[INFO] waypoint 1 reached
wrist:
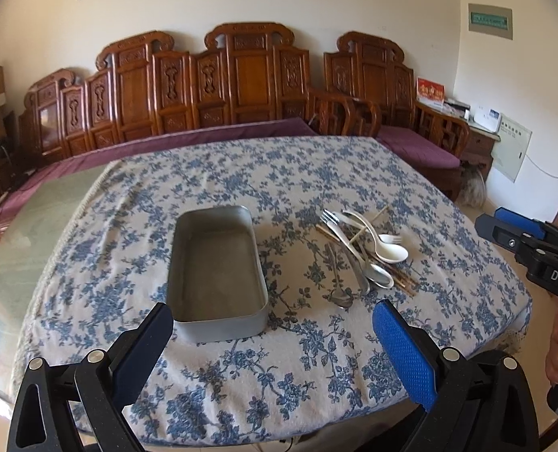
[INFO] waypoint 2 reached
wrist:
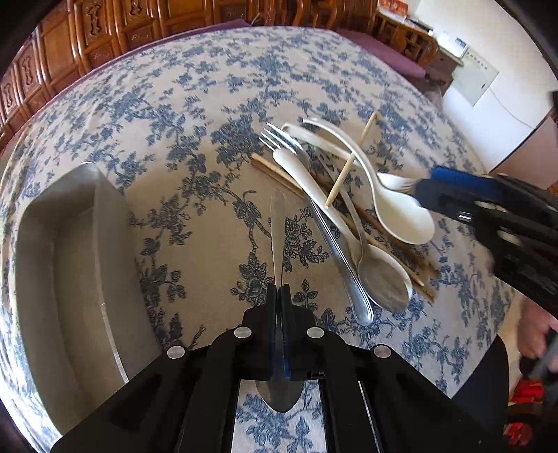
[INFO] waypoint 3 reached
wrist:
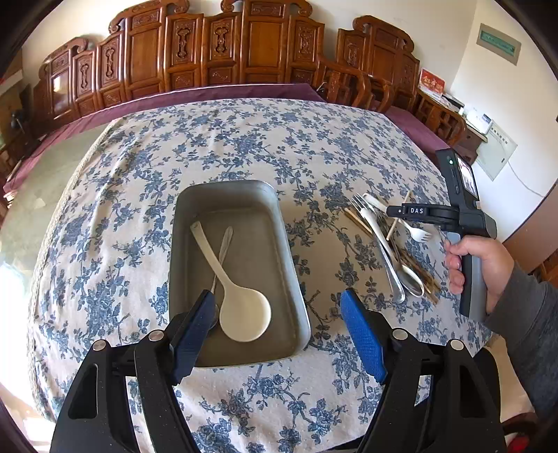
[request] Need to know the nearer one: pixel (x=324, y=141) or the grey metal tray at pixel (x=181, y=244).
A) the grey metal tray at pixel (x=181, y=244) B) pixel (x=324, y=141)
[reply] A) the grey metal tray at pixel (x=181, y=244)
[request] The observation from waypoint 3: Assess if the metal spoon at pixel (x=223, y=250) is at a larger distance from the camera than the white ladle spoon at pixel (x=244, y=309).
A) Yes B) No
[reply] A) Yes
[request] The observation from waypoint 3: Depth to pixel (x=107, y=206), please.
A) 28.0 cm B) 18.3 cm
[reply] A) 28.0 cm
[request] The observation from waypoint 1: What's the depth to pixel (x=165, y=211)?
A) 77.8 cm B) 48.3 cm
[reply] B) 48.3 cm
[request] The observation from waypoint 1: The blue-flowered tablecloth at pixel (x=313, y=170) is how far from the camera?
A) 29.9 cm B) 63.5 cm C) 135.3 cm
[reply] B) 63.5 cm
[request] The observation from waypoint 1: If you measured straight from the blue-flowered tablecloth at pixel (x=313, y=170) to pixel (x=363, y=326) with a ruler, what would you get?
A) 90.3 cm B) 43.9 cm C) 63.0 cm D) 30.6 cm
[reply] B) 43.9 cm
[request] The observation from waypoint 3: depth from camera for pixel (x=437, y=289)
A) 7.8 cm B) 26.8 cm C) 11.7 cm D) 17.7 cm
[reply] B) 26.8 cm
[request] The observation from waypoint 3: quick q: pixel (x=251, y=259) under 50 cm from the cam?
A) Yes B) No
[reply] A) Yes
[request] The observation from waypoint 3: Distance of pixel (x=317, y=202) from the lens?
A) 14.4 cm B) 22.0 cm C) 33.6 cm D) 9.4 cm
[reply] C) 33.6 cm
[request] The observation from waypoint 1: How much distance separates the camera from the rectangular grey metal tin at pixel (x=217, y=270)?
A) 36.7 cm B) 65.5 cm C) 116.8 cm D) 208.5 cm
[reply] A) 36.7 cm
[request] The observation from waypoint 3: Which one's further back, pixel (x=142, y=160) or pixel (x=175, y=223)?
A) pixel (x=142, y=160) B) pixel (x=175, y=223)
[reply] A) pixel (x=142, y=160)
